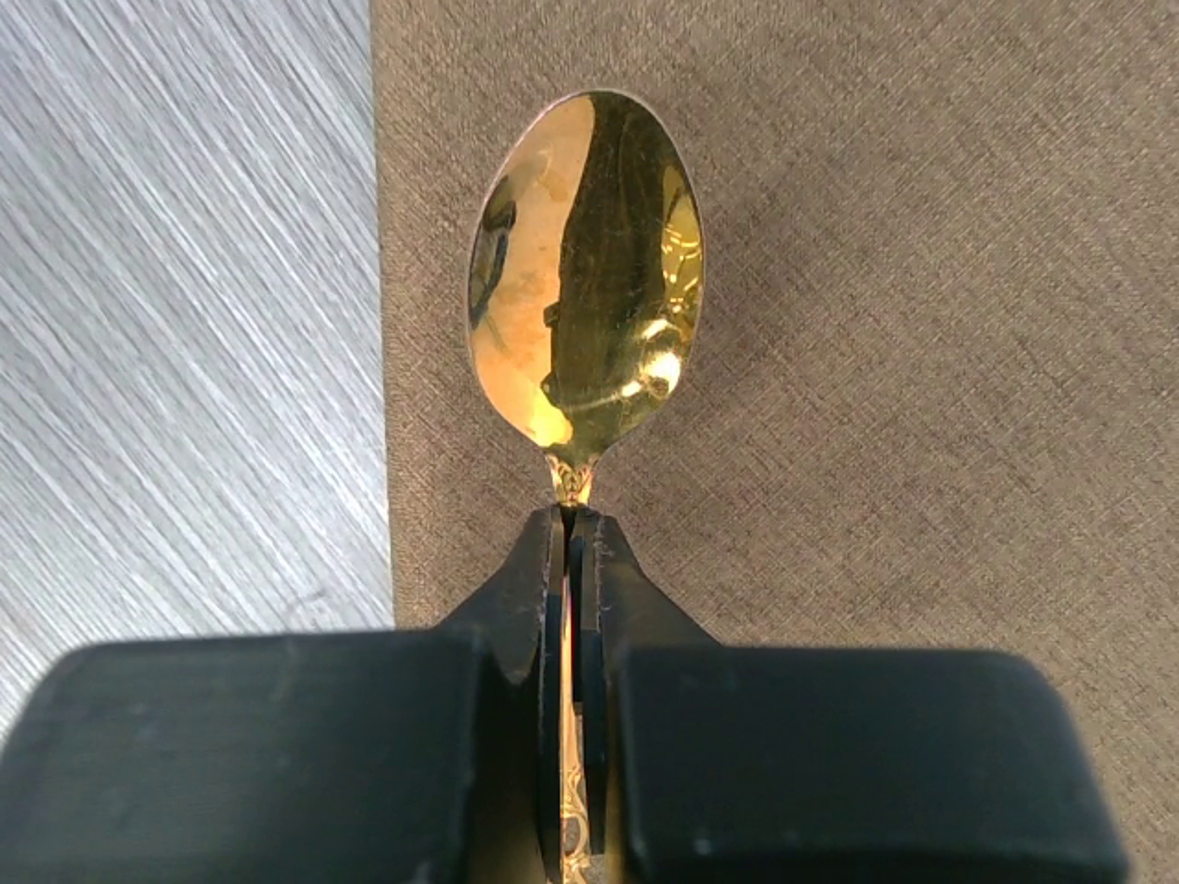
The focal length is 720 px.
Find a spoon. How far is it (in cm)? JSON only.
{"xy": [586, 256], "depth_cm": 12.4}
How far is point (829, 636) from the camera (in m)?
0.190
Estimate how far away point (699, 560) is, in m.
0.186
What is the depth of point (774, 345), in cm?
17.5
